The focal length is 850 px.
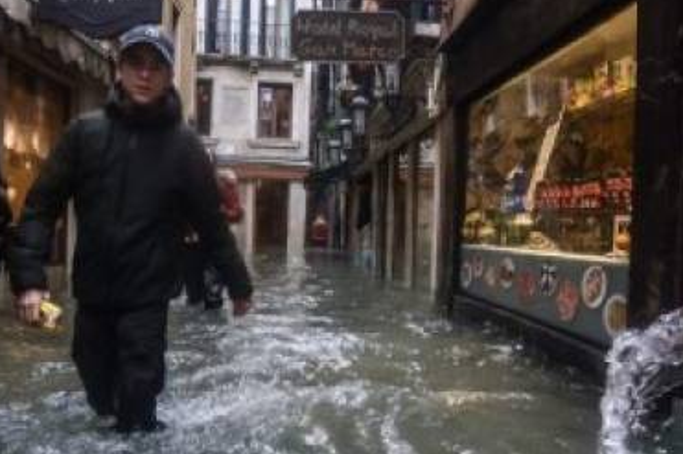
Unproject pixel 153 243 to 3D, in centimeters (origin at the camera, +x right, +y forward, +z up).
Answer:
(-84, 386, -8)

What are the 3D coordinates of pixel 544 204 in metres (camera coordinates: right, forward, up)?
(2.04, 8.52, 0.22)

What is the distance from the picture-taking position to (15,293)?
370 cm

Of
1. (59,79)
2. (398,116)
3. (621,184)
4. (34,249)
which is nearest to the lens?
(34,249)

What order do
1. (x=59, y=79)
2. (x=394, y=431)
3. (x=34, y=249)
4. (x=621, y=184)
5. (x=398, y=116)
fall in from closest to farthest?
(x=34, y=249)
(x=394, y=431)
(x=621, y=184)
(x=59, y=79)
(x=398, y=116)

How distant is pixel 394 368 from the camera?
6.62m

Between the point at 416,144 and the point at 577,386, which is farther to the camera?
the point at 416,144

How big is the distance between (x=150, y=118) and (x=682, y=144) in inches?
119

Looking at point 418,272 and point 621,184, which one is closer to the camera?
point 621,184

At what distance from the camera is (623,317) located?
19.4 feet

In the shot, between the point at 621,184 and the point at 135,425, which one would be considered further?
the point at 621,184

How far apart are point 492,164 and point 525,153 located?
1.21 m

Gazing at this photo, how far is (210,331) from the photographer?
8.58 metres

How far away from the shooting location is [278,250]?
121ft

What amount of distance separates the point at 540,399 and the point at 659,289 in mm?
1057

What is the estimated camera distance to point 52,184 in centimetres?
395

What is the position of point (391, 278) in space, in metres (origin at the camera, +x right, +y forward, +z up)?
(1.12, 18.79, -1.15)

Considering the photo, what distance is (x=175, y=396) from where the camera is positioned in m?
5.26

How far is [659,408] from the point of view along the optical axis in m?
4.89

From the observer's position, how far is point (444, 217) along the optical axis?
40.1ft

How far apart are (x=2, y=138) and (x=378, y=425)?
8.95 metres

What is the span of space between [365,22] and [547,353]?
285 inches

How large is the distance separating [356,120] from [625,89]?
53.8ft
